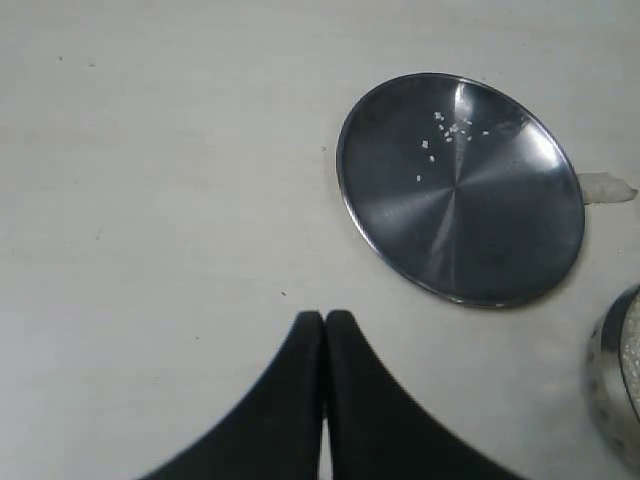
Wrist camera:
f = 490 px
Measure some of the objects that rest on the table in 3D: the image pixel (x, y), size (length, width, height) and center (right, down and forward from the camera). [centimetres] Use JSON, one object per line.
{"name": "dark metal plate", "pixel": [454, 183], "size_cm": [19.3, 18.7, 1.5], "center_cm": [10.8, -4.4, 38.0]}

